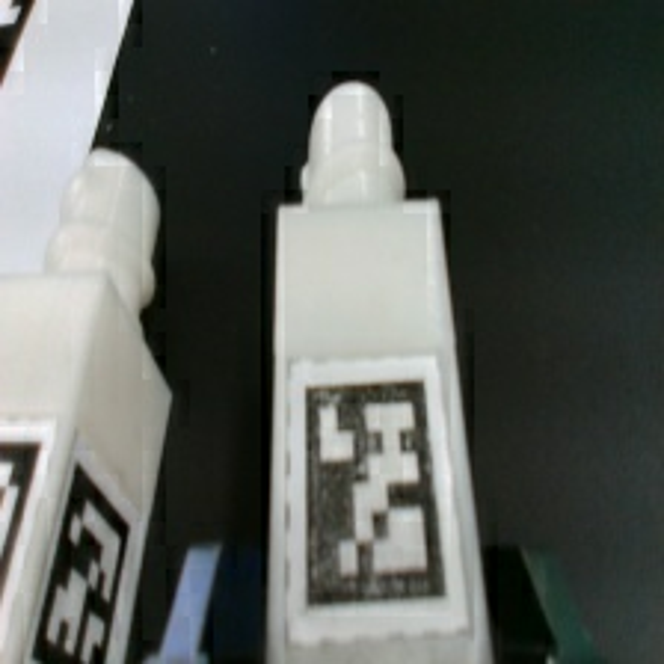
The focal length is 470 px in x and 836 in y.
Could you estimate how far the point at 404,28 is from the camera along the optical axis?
149mm

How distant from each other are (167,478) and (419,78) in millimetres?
95

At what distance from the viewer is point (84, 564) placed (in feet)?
0.285

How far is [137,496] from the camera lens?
10.2 cm

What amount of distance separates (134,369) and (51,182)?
0.073 meters

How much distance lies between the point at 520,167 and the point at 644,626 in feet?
0.221

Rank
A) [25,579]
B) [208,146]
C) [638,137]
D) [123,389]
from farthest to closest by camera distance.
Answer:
[208,146] > [638,137] > [123,389] > [25,579]

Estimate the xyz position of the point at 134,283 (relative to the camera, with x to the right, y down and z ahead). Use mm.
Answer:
(-46, -6, 108)

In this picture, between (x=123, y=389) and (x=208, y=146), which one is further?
(x=208, y=146)

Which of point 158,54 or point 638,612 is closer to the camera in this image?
point 638,612

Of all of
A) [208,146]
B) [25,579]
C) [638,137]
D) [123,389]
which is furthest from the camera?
[208,146]

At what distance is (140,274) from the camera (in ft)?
0.361

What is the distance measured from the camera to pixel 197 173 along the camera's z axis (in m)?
0.142

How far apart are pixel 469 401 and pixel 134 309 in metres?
0.077

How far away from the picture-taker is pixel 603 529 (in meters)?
0.094

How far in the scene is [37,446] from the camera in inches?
3.24

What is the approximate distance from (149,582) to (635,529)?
0.101m

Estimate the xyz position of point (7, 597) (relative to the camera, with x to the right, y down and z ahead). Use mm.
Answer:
(-52, 24, 74)

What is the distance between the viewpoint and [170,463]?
0.368ft

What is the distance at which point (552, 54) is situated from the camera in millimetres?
136

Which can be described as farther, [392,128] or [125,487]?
[392,128]

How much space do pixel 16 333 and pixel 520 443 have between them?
103mm

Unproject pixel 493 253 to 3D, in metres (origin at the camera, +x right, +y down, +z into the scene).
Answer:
(0.039, -0.010, 0.118)
